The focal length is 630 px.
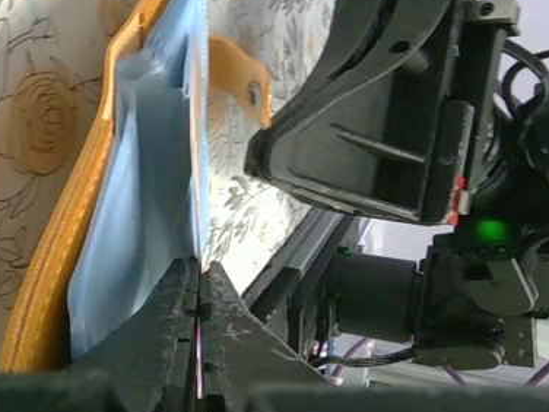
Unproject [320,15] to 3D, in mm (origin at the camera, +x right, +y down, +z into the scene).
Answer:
(29, -122, 407)

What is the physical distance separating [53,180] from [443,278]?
34.0 cm

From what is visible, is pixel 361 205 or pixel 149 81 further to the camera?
pixel 361 205

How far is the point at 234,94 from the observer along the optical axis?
0.251 m

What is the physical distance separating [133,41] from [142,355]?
0.096 m

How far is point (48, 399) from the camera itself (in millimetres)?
32

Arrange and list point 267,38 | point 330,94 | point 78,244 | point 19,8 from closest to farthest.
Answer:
point 78,244 → point 19,8 → point 330,94 → point 267,38

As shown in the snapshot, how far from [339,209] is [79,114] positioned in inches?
4.86

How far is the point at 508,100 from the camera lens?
12.56 inches

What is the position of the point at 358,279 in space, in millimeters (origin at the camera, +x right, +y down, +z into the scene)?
(60, 54, 469)

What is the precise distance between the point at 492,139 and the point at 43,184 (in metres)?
0.216

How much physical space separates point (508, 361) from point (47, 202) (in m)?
0.368

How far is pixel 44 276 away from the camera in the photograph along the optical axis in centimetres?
11.0

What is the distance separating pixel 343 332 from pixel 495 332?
0.368 ft

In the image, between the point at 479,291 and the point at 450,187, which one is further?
the point at 479,291

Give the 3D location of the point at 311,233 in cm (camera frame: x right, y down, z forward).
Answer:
(2.5, 1.9, 44.8)

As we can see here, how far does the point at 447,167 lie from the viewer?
0.825 ft

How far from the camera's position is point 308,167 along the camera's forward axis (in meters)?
0.218

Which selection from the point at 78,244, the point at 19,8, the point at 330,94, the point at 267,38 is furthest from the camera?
the point at 267,38

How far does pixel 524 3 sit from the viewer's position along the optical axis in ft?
2.208

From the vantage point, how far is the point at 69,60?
158 millimetres

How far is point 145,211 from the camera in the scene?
138 mm
